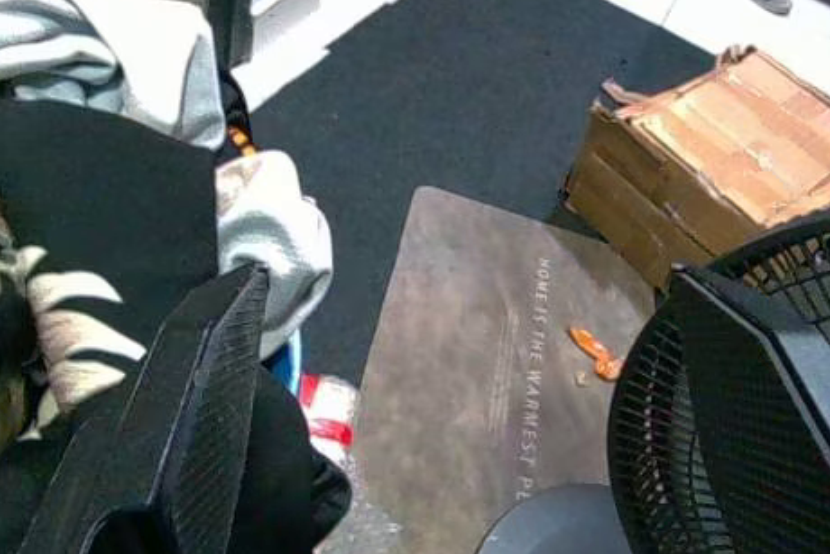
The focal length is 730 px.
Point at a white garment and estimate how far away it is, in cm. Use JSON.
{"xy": [271, 226], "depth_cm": 24.2}
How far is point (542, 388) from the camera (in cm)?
88.0
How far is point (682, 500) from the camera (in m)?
0.45
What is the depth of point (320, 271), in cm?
25.0
